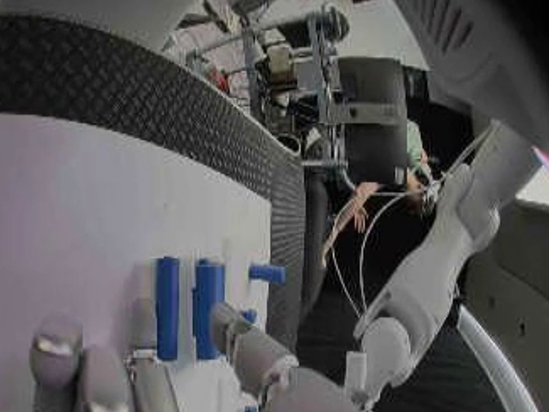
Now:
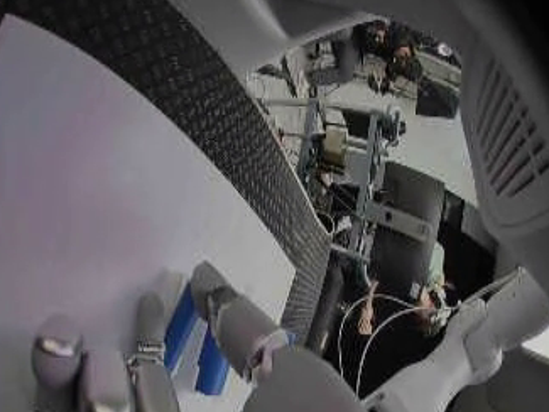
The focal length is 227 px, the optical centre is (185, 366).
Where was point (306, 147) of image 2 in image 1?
[253, 77]
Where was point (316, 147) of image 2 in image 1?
[263, 73]
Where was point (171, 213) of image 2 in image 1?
[130, 211]
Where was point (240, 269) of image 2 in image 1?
[214, 229]
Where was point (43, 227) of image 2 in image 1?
[18, 283]
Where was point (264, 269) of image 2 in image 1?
[238, 218]
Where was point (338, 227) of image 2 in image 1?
[307, 142]
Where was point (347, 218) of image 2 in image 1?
[313, 130]
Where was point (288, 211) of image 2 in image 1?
[249, 153]
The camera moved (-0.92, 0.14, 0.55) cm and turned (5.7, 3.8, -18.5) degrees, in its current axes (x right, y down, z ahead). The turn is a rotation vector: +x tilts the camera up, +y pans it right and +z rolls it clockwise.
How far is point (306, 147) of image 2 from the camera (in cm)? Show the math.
In image 1: (253, 77)
Lens distortion: too large to triangulate
Estimated depth ≈ 82.5 cm
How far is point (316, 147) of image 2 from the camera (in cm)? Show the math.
In image 1: (263, 73)
Lens distortion: too large to triangulate
Estimated depth ≈ 85.4 cm
